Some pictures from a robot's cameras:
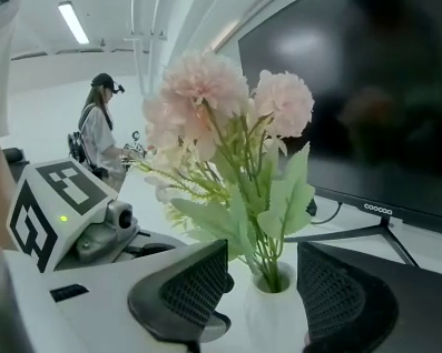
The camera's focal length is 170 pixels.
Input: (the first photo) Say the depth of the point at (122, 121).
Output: That's 120.7 inches.
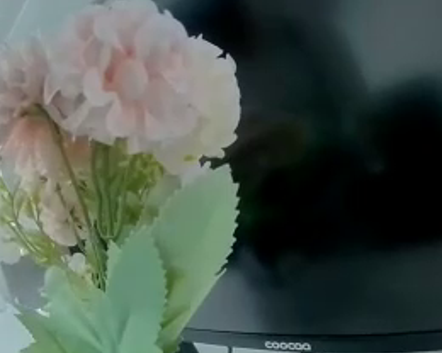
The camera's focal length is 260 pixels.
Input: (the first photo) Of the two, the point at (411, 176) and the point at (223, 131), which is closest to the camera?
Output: Should be the point at (223, 131).
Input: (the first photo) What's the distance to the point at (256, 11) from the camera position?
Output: 28.3 inches.
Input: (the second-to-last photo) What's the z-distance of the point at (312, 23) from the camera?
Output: About 6.6 inches from the camera.
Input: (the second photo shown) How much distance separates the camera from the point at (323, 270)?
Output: Around 8.0 inches.
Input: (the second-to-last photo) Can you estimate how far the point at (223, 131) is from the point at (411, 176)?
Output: I get 9.0 inches.
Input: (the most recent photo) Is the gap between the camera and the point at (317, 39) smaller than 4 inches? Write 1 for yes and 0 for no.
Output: 0
